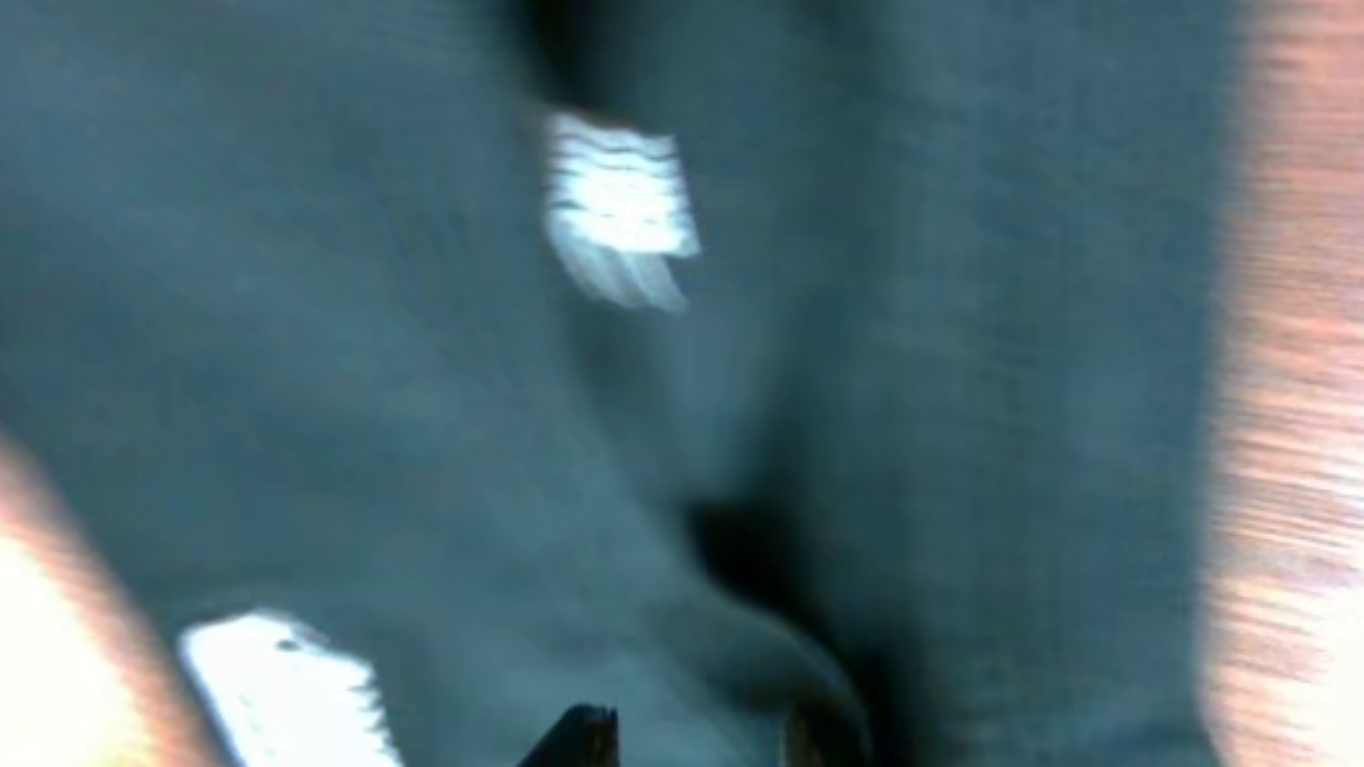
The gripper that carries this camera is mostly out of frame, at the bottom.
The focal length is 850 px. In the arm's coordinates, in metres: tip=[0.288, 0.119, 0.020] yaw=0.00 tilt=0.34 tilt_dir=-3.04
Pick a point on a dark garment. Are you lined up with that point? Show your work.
Dark garment: at (825, 490)
Going straight down, the gripper lands at: (770, 589)
Offset right in the picture ≈ 0.007 m
Offset up in the picture ≈ 0.017 m
Picture right, in the arm's axes = (cos(yaw), sin(yaw)) = (cos(0.00), sin(0.00)) = (1.000, 0.000)
Picture up, in the arm's axes = (-sin(yaw), cos(yaw)) = (0.000, 1.000)
Move = offset right × picture right + offset up × picture up = 0.007 × (1.000, 0.000) + 0.017 × (0.000, 1.000) = (0.007, 0.017) m
New position = tip + move = (0.288, 0.119) + (0.007, 0.017) = (0.295, 0.136) m
Length of the move = √(0.007² + 0.017²) = 0.018 m
Lined up (within 0.02 m)? 0.018 < 0.02, so yes
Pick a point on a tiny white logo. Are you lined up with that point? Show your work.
Tiny white logo: at (291, 695)
Going straight down, the gripper lands at: (770, 589)
Offset right in the picture ≈ -0.106 m
Offset up in the picture ≈ -0.059 m
Picture right, in the arm's axes = (cos(yaw), sin(yaw)) = (cos(0.00), sin(0.00)) = (1.000, 0.000)
Picture up, in the arm's axes = (-sin(yaw), cos(yaw)) = (0.000, 1.000)
Move = offset right × picture right + offset up × picture up = -0.106 × (1.000, 0.000) + (-0.059) × (0.000, 1.000) = (-0.106, -0.059) m
New position = tip + move = (0.288, 0.119) + (-0.106, -0.059) = (0.182, 0.060) m
Length of the move = √((-0.106)² + (-0.059)²) = 0.121 m
Lined up (within 0.02 m)? 0.121 ≥ 0.02, so no
